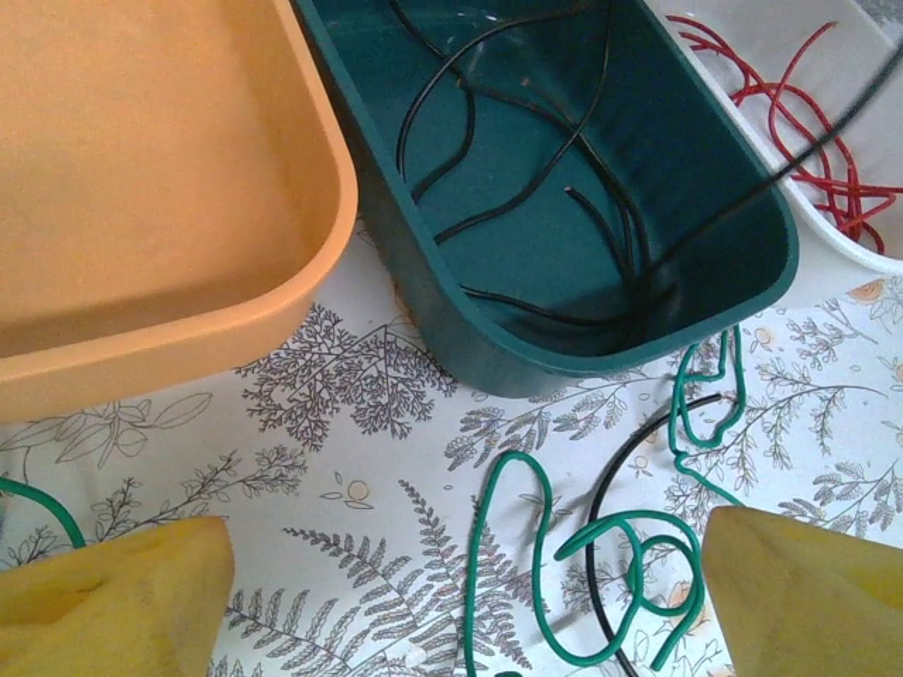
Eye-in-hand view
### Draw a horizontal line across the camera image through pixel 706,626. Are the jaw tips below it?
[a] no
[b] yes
[a] no

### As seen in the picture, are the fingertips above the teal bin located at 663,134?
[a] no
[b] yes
[a] no

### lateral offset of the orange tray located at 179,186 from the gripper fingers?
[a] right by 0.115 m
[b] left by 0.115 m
[b] left by 0.115 m

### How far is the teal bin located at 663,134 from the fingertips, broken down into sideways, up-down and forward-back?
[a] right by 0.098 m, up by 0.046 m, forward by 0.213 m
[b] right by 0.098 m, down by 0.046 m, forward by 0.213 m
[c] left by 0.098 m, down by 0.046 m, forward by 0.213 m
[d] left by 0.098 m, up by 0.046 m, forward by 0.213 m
[a] right by 0.098 m, up by 0.046 m, forward by 0.213 m

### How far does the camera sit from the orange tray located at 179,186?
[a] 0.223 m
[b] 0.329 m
[a] 0.223 m

